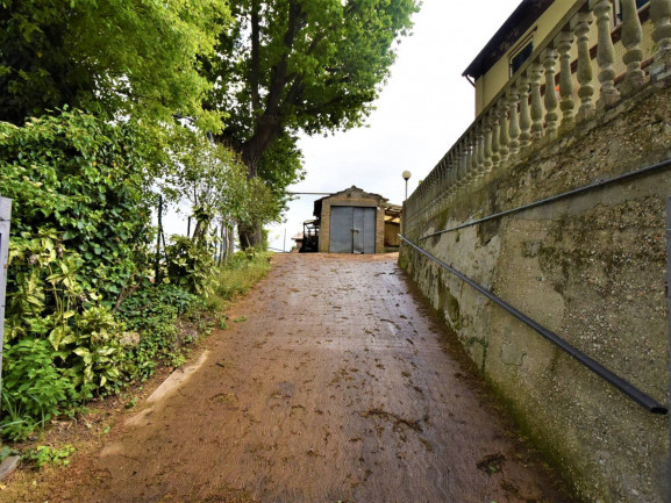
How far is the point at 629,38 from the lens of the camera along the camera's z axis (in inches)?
84.1

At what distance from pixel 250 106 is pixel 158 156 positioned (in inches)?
317

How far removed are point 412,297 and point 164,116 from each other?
519 cm

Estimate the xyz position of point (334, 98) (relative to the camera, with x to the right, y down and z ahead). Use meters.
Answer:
(-0.07, -5.87, 13.08)

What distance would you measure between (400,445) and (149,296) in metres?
3.68

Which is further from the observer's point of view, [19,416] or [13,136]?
[13,136]

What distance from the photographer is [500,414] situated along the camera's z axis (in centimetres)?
297

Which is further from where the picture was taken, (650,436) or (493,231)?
(493,231)

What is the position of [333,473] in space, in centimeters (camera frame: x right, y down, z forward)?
(-2, 150, 231)

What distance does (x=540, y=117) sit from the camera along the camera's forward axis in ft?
10.3

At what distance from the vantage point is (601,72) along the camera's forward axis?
2304mm

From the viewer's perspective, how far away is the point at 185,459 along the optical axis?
2388 mm

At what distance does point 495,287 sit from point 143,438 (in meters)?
3.37

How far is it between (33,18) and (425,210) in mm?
6826

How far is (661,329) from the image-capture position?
172 cm

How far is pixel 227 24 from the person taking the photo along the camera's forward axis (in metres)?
8.82

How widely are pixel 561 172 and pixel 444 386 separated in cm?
216

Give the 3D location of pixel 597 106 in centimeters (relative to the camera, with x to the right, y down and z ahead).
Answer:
(170, -95, 230)

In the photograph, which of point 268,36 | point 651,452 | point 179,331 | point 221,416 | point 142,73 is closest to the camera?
point 651,452

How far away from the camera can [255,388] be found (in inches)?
130

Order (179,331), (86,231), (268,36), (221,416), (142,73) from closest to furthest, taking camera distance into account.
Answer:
(221,416), (86,231), (179,331), (142,73), (268,36)

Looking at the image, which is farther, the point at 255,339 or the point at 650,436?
the point at 255,339

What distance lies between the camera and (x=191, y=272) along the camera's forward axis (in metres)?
5.17
